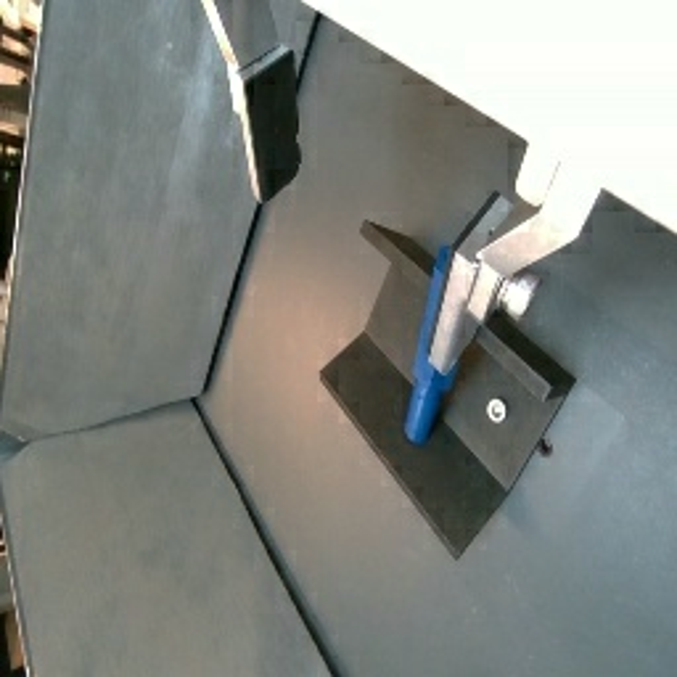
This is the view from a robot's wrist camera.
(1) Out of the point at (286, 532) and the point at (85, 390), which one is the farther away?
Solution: the point at (85, 390)
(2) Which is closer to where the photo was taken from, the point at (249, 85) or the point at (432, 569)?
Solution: the point at (249, 85)
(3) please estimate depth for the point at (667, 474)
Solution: 18.6 cm
